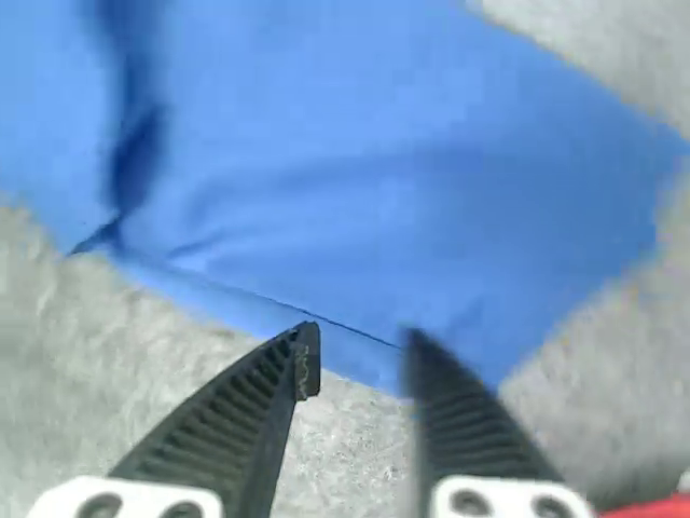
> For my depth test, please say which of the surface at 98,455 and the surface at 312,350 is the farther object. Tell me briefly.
The surface at 98,455, I'd say.
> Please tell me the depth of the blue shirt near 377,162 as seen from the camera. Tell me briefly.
19.6 cm from the camera.
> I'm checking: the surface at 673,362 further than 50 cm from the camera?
no
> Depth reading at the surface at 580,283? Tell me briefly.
Approximately 21.5 cm.
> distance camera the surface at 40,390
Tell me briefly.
I'd say 22.9 cm.
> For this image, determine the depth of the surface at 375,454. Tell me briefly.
Its depth is about 24.5 cm.
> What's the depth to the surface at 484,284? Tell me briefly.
I'd say 21.5 cm.
